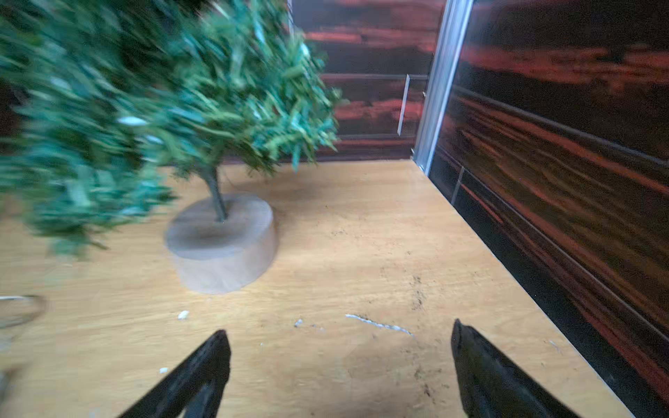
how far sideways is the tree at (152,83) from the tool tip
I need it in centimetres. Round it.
left by 11
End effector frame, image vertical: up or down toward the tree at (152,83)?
up
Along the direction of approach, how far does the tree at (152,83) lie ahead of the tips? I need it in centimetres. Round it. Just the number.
8
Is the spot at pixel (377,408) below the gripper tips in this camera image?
yes
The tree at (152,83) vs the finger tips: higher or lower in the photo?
higher
